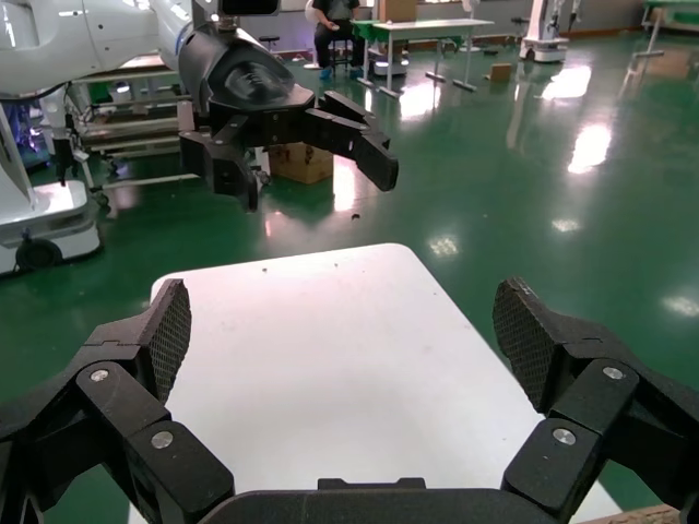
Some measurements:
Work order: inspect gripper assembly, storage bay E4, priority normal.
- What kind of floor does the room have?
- The room has a shiny green floor.
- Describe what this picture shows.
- A black gripper's open jaws frame a white tabletop, with another robot arm's gripper above it and a workspace with tables, boxes and a seated person behind.
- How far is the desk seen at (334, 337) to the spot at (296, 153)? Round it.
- 2.14 m
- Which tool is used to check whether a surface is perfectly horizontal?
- A spirit level
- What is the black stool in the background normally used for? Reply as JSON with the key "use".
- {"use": "sitting on"}
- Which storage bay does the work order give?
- The work order gives storage bay E4.
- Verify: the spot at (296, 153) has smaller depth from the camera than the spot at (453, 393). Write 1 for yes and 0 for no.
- 0
